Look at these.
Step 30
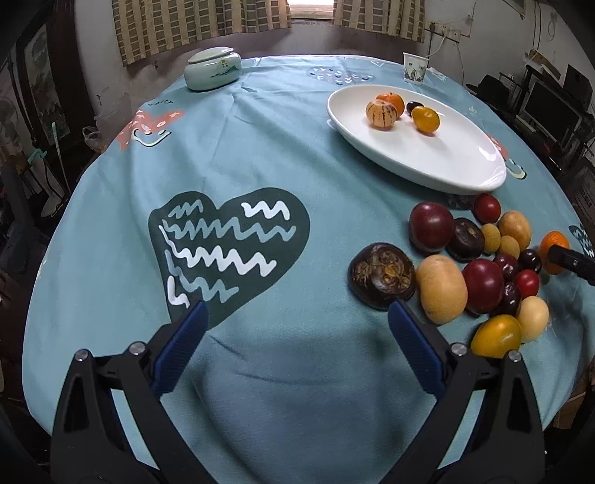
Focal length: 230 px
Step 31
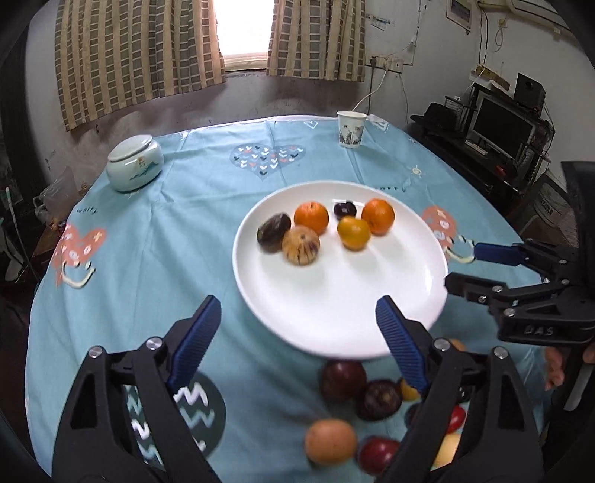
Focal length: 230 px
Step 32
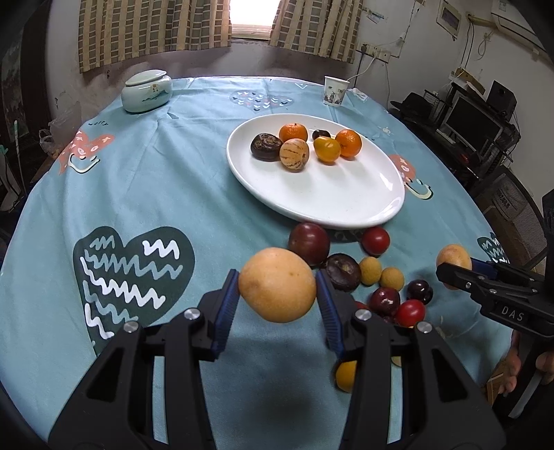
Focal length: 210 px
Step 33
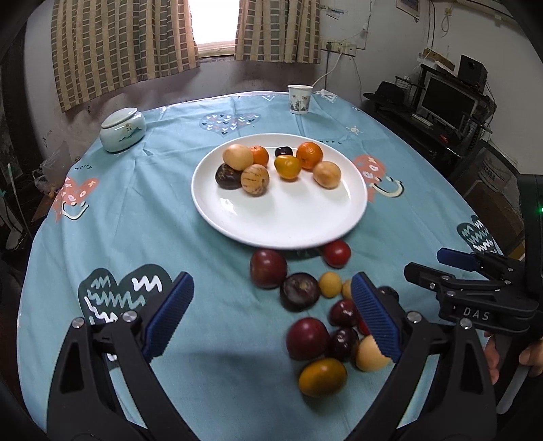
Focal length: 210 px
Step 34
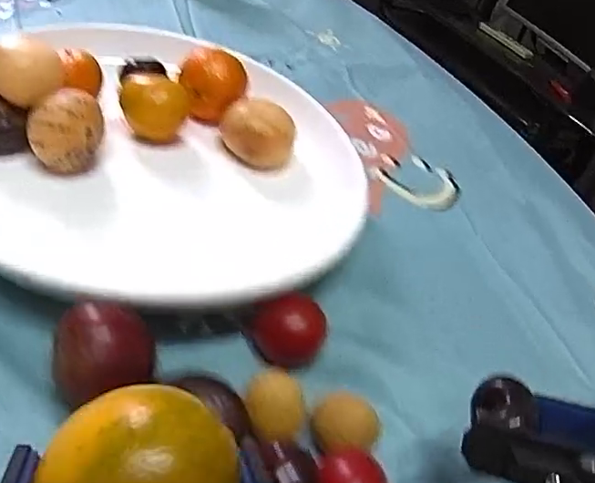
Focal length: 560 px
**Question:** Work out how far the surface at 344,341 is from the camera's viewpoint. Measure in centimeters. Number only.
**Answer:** 26.6

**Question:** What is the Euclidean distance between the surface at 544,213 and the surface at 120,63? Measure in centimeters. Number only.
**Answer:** 34.7

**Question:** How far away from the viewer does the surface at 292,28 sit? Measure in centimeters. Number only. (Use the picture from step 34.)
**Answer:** 54.8

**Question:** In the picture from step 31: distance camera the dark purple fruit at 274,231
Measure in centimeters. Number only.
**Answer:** 26.3

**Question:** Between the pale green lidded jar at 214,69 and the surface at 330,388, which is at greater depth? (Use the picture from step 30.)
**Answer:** pale green lidded jar at 214,69

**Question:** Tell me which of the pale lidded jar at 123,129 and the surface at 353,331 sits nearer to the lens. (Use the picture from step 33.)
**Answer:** surface at 353,331

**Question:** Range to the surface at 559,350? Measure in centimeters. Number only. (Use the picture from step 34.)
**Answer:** 32.1

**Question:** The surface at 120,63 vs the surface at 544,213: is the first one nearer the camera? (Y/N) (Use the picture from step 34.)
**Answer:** Y.

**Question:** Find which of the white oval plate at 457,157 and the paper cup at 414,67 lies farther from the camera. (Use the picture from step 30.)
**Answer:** paper cup

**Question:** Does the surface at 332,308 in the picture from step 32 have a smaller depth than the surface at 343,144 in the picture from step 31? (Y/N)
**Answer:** Y.

